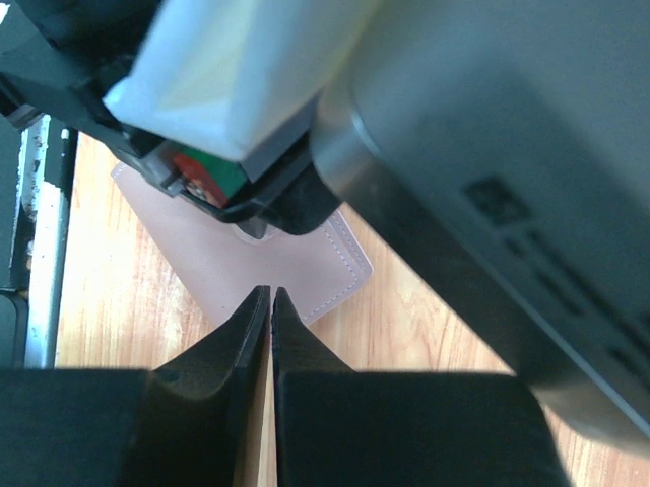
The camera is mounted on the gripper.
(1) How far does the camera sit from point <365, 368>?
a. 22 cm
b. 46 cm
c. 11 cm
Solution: a
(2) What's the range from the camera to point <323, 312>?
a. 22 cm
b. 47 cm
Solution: a
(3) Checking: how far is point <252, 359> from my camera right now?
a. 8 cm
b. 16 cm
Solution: a
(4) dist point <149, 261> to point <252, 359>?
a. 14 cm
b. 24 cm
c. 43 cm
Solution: a
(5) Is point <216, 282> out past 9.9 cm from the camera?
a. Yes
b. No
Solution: a
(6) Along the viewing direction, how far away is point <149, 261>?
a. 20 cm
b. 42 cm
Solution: a
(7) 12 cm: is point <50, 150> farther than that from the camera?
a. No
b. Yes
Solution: b
